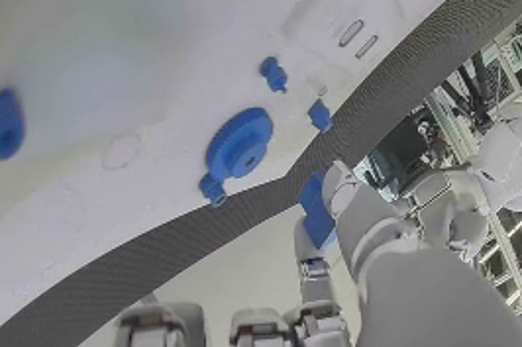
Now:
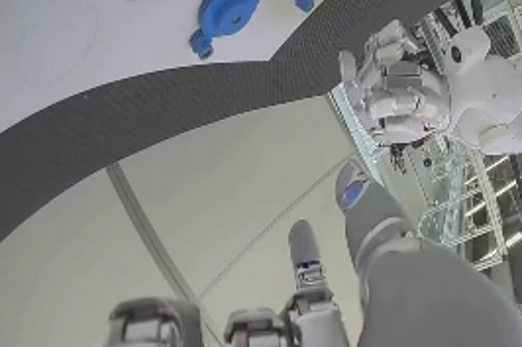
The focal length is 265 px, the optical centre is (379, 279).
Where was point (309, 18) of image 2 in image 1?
[324, 130]
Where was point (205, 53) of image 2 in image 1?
[218, 202]
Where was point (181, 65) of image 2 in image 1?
[192, 209]
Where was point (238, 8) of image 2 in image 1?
[251, 150]
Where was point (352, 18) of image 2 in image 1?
[365, 115]
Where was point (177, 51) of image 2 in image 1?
[187, 200]
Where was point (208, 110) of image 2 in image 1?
[225, 234]
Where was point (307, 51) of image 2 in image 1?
[321, 156]
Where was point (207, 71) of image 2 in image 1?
[221, 205]
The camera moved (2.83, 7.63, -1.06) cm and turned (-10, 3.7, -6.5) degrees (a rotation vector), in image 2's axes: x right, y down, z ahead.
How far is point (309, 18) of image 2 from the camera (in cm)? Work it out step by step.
Match in image 1: (324, 130)
Lens distortion: too large to triangulate
Depth ≈ 30.8 cm
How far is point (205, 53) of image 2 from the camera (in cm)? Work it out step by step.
Match in image 1: (218, 202)
Lens distortion: too large to triangulate
Depth ≈ 19.7 cm
